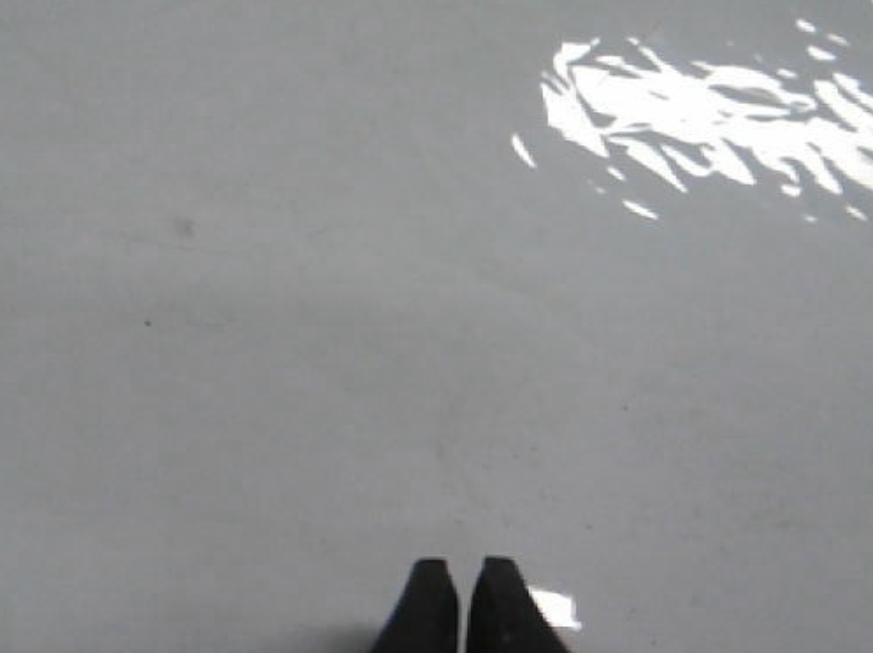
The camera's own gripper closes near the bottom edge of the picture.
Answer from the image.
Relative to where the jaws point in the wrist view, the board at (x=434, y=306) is 0.028 m up.
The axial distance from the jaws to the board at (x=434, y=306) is 0.055 m.
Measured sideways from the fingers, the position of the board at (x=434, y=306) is 0.005 m left.
